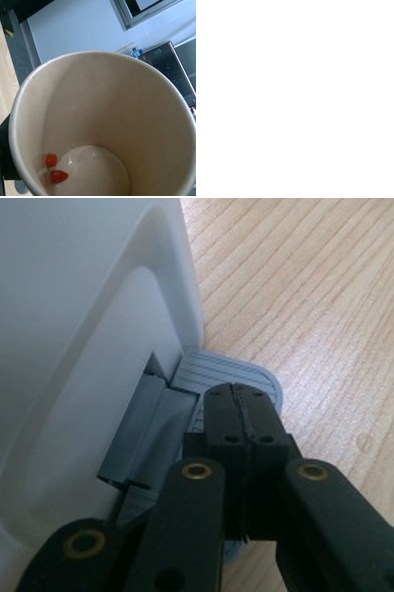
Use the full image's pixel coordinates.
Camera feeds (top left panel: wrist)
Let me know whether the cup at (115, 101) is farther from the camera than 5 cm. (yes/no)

Yes.

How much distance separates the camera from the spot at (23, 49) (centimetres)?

161.2 cm.

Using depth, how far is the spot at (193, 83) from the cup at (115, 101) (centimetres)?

210.9 cm.

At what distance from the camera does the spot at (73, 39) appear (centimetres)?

156.0 cm.

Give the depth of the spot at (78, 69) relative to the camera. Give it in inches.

3.8 in.

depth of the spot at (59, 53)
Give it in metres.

1.606 m.

